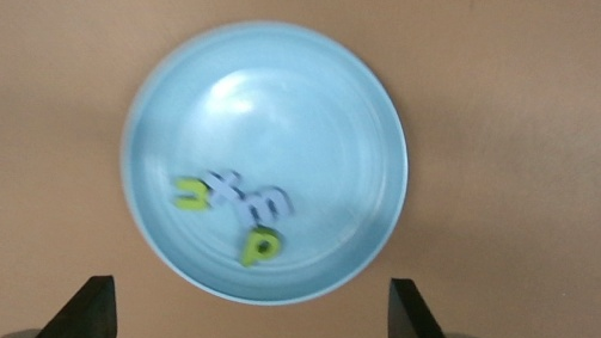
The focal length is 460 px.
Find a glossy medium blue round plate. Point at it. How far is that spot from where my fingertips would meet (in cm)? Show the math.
Where the fingertips would meet: pixel (251, 304), depth ≈ 16.4 cm
Glossy medium blue round plate: pixel (262, 160), depth ≈ 34.4 cm
Forward = object depth - fingertip depth = 34.4 - 16.4 = 18.0 cm
Right of the fingertips ≈ -0.4 cm
Down from the fingertips ≈ -3.9 cm
Distance = √(forward² + right² + down²) = √(18.0² + (-0.4)² + (-3.9)²) = 18.4 cm
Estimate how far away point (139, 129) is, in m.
0.330
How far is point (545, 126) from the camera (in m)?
0.333
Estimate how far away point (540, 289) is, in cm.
34.7
